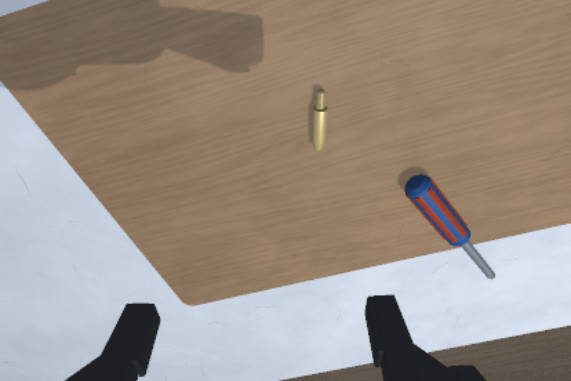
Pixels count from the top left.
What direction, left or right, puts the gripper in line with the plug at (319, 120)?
right
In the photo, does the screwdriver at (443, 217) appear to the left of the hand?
No
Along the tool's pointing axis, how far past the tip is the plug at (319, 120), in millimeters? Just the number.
119
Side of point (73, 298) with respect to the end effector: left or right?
left
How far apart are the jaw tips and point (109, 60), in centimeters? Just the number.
15.6
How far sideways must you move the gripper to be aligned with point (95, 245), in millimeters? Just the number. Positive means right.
-137
